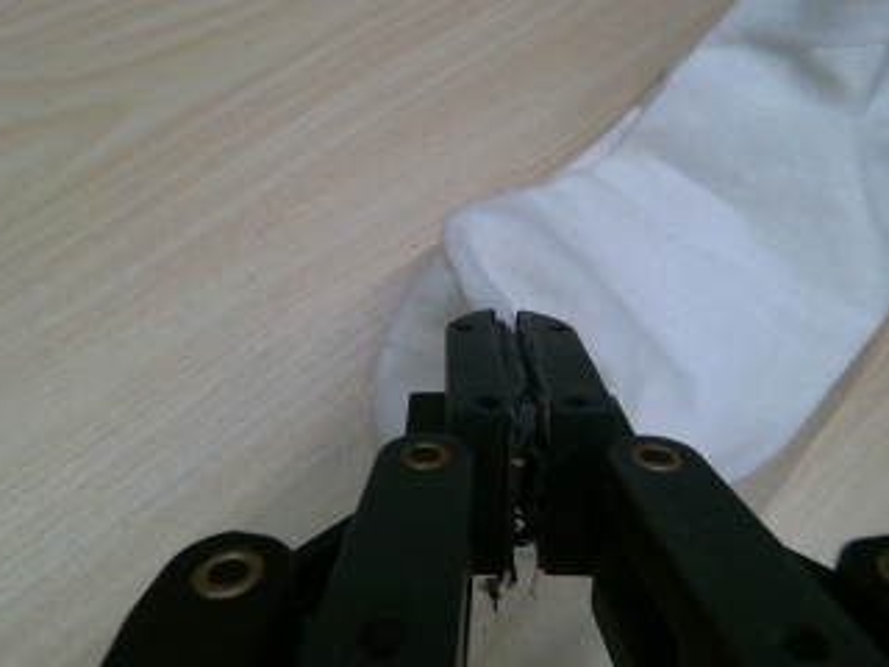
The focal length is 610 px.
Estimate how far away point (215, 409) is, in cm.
13.2
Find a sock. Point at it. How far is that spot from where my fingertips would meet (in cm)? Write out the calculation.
Where the fingertips would meet: at (507, 373), depth: about 11.4 cm
Sock: at (718, 243), depth: about 15.3 cm
Ahead = object depth - fingertip depth = 15.3 - 11.4 = 3.9 cm
Right of the fingertips: about 5.7 cm
Down from the fingertips: about -3.1 cm
Distance = sqrt(ahead^2 + right^2 + down^2) = sqrt(3.9^2 + 5.7^2 + (-3.1)^2) = 7.6 cm
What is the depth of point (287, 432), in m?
0.13
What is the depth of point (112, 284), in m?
0.14
